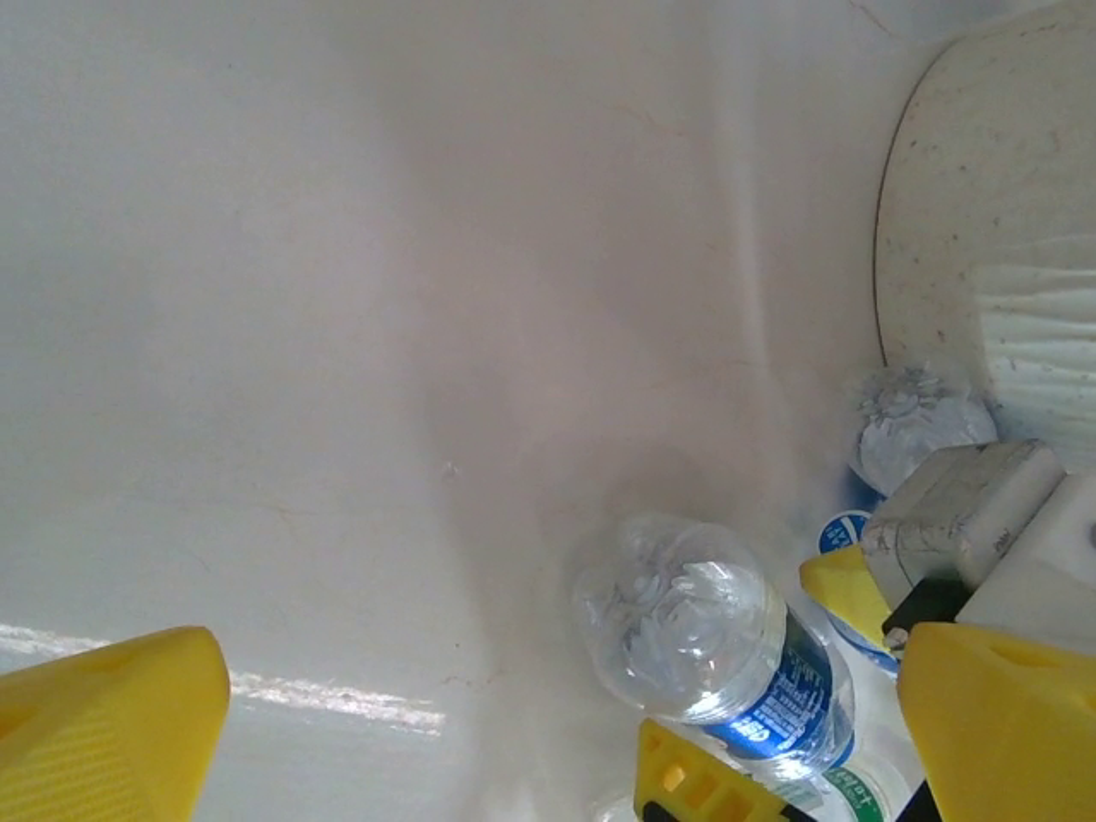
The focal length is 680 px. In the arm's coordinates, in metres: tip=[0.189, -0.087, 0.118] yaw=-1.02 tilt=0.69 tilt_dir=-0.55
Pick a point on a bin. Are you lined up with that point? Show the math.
Bin: pixel (1011, 257)
Going straight down, the gripper lands at: (320, 495)
Offset right in the picture ≈ 0.252 m
Offset up in the picture ≈ 0.065 m
Picture right, in the arm's axes = (cos(yaw), sin(yaw)) = (cos(-1.02), sin(-1.02)) = (0.523, -0.852)
Picture up, in the arm's axes = (-sin(yaw), cos(yaw)) = (0.852, 0.523)
Move = offset right * picture right + offset up * picture up = 0.252 * (0.523, -0.852) + 0.065 * (0.852, 0.523) = (0.187, -0.181) m
Target = tip + move = (0.189, -0.087) + (0.187, -0.181) = (0.376, -0.268) m
Length of the move = sqrt(0.187^2 + (-0.181)^2) = 0.260 m
Lined up (within 0.02 m)? 0.260 >= 0.02, so no
